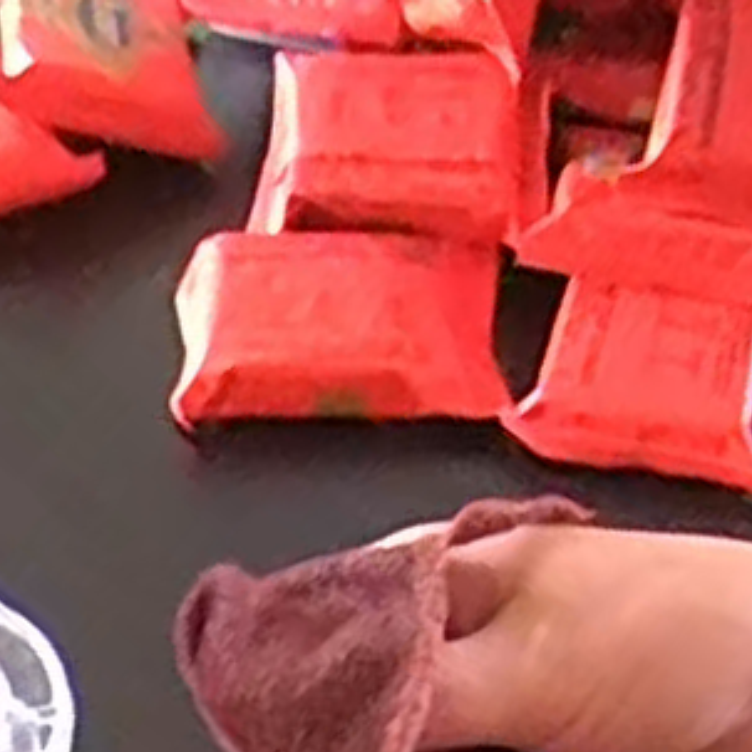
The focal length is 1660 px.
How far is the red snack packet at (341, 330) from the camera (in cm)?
47.1
